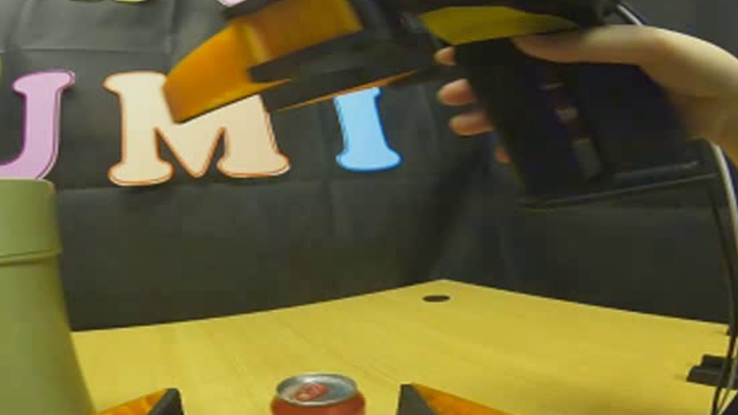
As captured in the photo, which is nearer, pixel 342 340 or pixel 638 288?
pixel 342 340

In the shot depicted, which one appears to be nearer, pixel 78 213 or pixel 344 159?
pixel 78 213

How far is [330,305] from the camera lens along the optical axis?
0.847m

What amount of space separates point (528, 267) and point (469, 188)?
26.3 centimetres

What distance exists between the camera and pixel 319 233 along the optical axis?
88.8 centimetres

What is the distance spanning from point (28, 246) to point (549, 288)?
3.184 ft

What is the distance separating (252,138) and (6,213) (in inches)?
28.16

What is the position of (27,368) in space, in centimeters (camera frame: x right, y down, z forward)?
(-15.3, 8.4, 13.3)

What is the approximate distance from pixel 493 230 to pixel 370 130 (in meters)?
0.390

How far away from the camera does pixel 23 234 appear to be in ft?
0.468

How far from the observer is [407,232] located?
3.226 ft

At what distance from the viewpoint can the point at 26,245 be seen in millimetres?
144

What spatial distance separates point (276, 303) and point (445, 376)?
1.545 ft

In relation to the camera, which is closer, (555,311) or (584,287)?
(555,311)

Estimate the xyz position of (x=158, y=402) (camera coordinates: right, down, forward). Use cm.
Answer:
(-7.0, 7.7, 11.8)

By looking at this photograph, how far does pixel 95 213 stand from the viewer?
2.138ft

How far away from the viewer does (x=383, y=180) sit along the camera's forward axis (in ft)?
3.179

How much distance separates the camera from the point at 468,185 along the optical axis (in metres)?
1.039

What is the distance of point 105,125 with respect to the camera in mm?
669

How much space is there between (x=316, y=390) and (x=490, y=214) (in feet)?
2.634

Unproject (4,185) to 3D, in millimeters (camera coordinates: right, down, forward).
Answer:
(-157, -14, 134)
